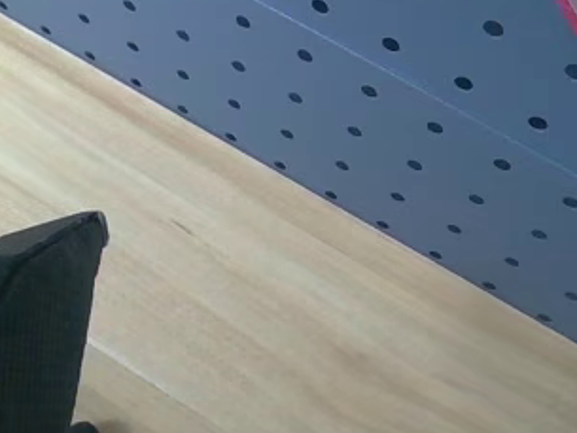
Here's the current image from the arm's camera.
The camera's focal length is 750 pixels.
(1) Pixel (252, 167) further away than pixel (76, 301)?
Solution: Yes
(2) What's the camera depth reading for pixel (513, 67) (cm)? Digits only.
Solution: 21.5
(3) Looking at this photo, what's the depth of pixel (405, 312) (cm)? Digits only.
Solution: 29.0
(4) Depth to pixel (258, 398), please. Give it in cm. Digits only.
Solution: 27.0
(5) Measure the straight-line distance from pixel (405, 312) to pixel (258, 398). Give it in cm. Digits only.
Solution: 6.5
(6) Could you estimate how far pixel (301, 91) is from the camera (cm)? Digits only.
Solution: 28.0
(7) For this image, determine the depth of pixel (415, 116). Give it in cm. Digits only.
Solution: 25.7
